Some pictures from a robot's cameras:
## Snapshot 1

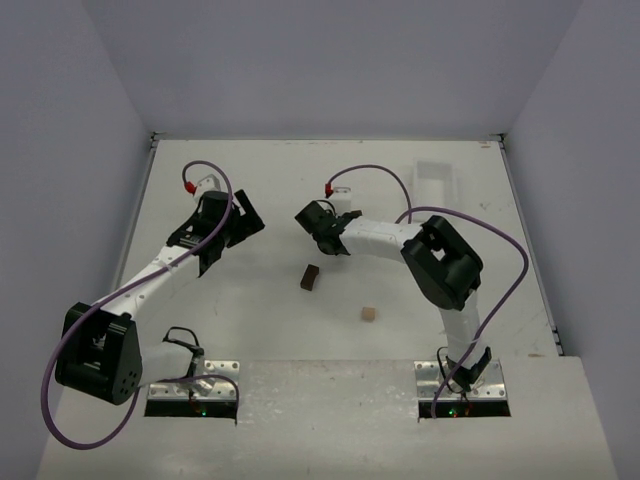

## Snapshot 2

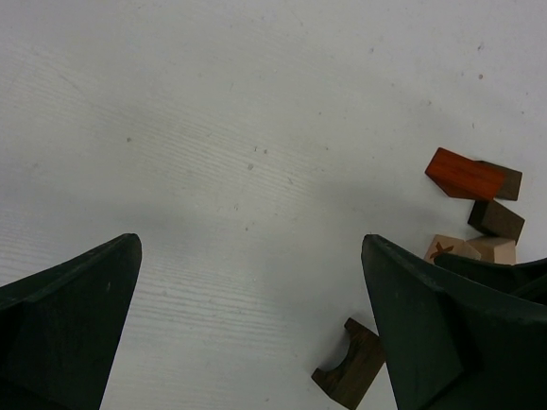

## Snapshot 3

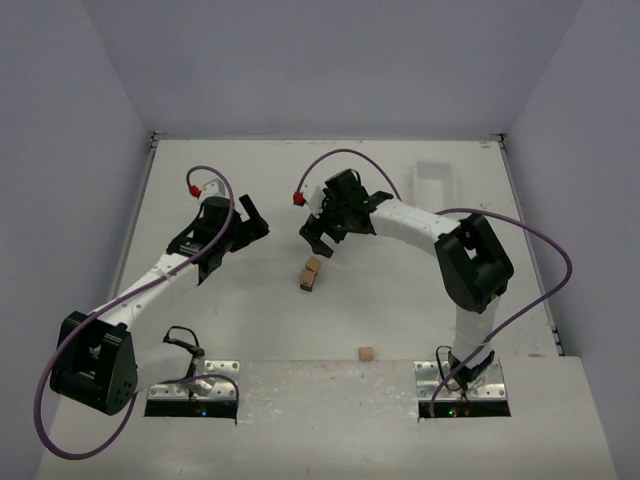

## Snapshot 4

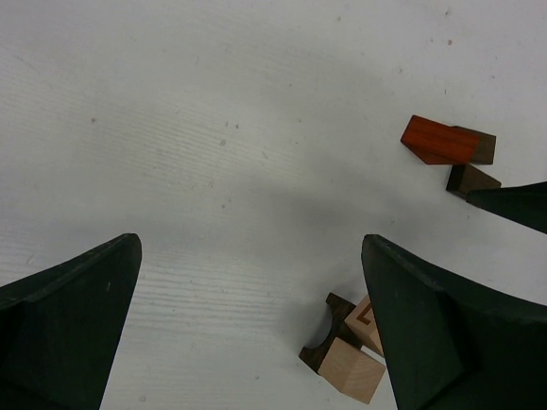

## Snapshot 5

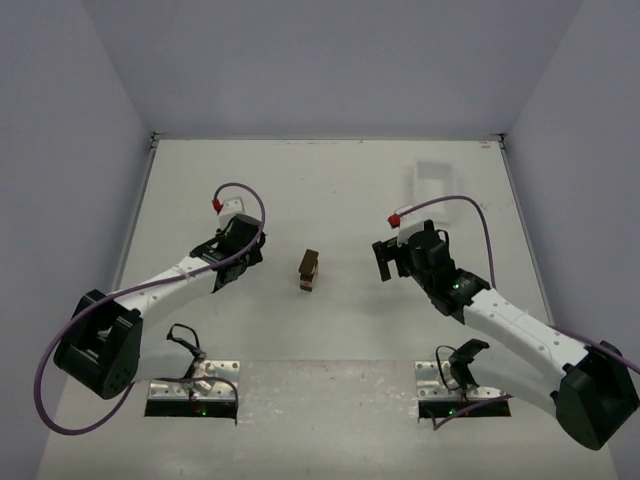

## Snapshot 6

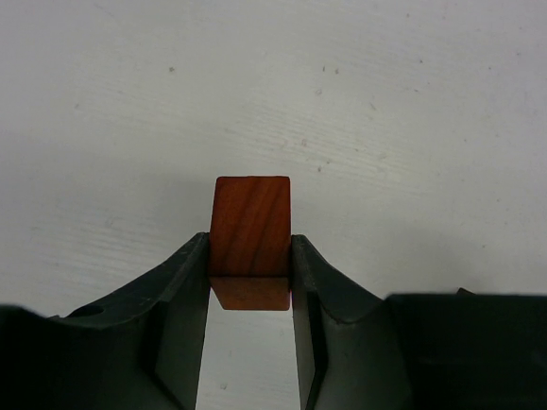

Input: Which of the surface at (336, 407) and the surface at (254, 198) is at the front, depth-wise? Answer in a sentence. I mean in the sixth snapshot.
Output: Of the surface at (254, 198) and the surface at (336, 407), the one nearer the lens is the surface at (336, 407).
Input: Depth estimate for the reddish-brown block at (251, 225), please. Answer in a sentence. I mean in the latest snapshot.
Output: Seen from the camera, the reddish-brown block at (251, 225) lies at a depth of 0.135 meters.
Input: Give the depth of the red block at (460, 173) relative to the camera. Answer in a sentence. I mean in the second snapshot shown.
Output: The camera's distance to the red block at (460, 173) comes out to 0.327 meters.
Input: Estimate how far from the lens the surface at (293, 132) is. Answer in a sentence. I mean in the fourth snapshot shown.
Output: Seen from the camera, the surface at (293, 132) lies at a depth of 0.286 meters.
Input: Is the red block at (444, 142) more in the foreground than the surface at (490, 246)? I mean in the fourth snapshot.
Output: Yes.
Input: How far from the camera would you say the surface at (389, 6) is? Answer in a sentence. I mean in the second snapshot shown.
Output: Relative to the camera, the surface at (389, 6) sits at a depth of 0.307 meters.
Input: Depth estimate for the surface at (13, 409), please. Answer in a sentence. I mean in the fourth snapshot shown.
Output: The surface at (13, 409) sits 0.078 meters from the camera.
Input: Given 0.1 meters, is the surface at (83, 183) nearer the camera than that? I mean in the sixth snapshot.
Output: No.
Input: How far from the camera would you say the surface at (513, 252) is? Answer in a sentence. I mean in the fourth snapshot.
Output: Along the camera's viewing axis, the surface at (513, 252) is 0.429 meters out.
